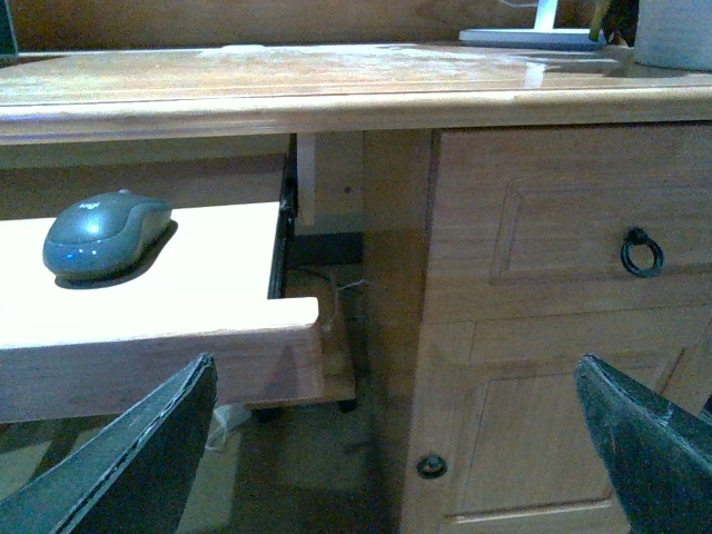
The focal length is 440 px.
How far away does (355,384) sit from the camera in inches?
44.45

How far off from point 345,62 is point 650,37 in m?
0.31

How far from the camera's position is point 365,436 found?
41.53 inches

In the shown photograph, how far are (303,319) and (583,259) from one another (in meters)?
0.33

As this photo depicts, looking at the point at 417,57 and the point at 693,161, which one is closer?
the point at 693,161

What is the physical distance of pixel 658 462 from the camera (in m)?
0.08

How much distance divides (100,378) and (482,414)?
45.7 cm

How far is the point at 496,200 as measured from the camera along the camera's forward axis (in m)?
0.38

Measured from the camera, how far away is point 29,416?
7.69 inches

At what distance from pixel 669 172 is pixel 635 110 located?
0.260 feet

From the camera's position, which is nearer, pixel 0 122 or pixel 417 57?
pixel 0 122

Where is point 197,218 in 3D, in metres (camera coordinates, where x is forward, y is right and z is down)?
(0.322, -0.116, -0.039)

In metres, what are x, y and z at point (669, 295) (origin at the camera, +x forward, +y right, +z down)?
(0.450, 0.321, 0.024)

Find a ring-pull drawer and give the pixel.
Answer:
[642, 251]

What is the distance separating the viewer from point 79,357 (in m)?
0.18

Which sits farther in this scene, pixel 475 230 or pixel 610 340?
pixel 610 340

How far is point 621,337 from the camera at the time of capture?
481 millimetres

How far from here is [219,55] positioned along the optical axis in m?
0.60
